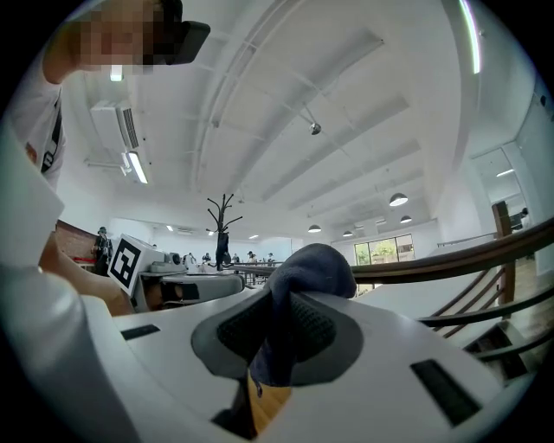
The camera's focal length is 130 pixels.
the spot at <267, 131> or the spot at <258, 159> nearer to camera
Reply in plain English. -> Comparing the spot at <267, 131> and the spot at <258, 159>, the smaller distance from the camera belongs to the spot at <267, 131>.
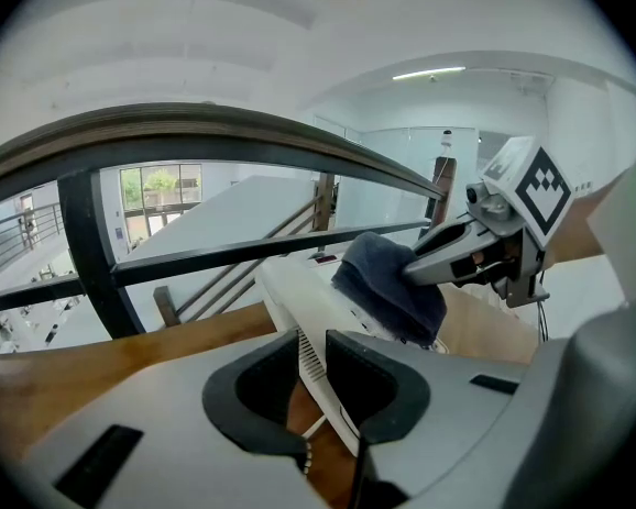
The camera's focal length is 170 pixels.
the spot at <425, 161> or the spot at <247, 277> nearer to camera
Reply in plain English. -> Comparing the spot at <425, 161> and the spot at <247, 277>, the smaller distance from the camera belongs to the spot at <247, 277>.
